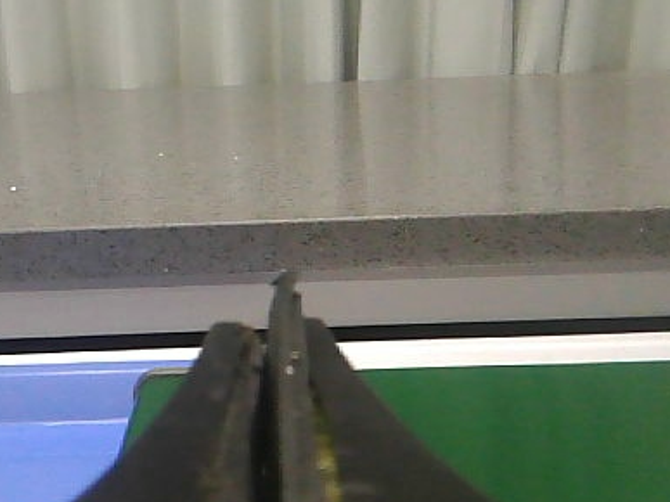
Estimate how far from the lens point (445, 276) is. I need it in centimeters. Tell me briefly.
Point (445, 276) has a depth from the camera of 61.6 centimeters.
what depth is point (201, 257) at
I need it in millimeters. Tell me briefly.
The camera sees point (201, 257) at a depth of 601 millimeters.
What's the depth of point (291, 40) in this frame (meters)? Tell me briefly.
In this image, the depth of point (291, 40) is roughly 1.129 meters.
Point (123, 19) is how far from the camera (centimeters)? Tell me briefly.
The estimated depth of point (123, 19) from the camera is 110.4 centimeters.
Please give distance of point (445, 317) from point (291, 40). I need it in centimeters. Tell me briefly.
Going straight from point (445, 317) to point (291, 40) covers 61.5 centimeters.
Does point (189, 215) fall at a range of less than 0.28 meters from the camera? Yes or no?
no
